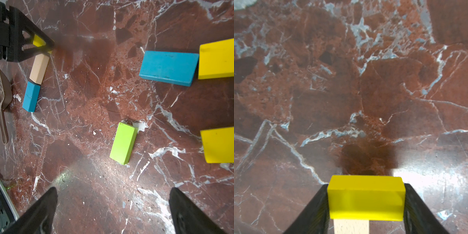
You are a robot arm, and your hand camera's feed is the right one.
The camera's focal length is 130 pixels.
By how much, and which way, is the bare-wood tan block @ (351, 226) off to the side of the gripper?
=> Left 12 millimetres
